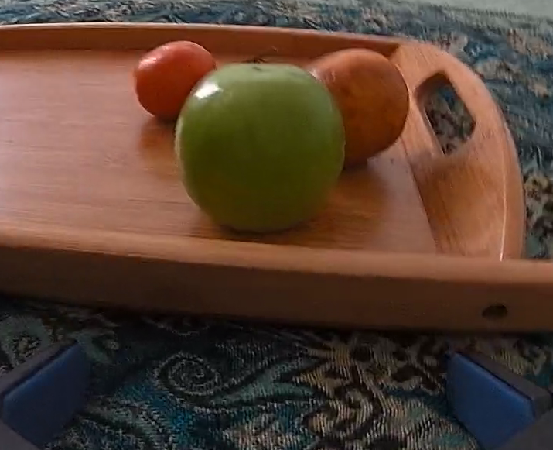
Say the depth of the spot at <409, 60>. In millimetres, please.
335 mm or so.

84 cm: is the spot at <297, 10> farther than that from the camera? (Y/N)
N

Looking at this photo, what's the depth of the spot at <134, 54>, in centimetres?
About 36.3 cm from the camera.

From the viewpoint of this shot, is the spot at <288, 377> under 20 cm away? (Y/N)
Y

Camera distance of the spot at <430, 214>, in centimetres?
Close to 21.7 cm.

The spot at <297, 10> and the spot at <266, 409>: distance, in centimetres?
My estimate is 45.4 cm.

